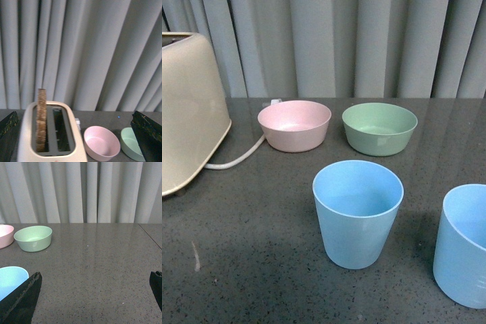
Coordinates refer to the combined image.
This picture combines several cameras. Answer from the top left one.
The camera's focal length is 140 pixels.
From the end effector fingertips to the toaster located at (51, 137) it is 8.3in.
